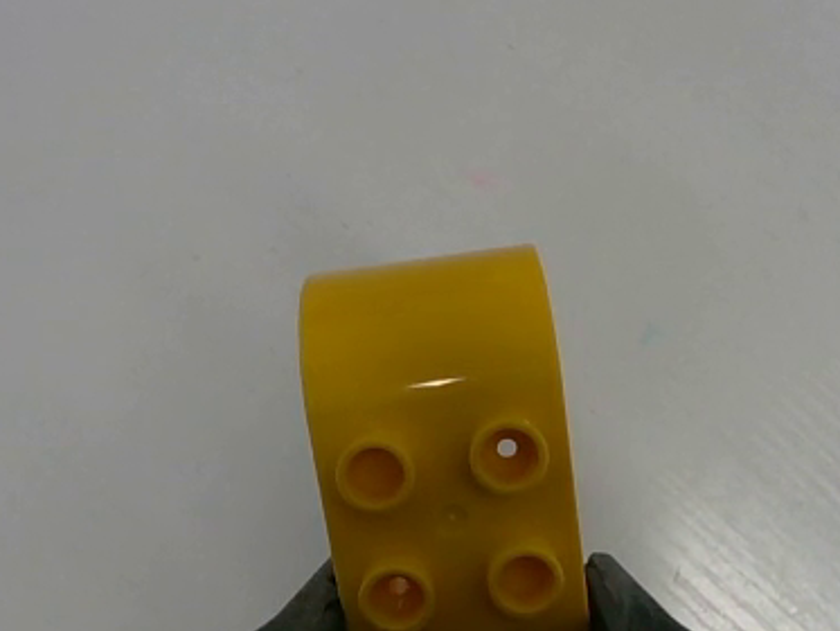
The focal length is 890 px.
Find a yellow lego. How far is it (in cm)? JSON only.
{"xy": [426, 359], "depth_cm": 11.0}
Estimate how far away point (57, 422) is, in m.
0.280
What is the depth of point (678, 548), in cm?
24.9
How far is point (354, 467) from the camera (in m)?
0.111
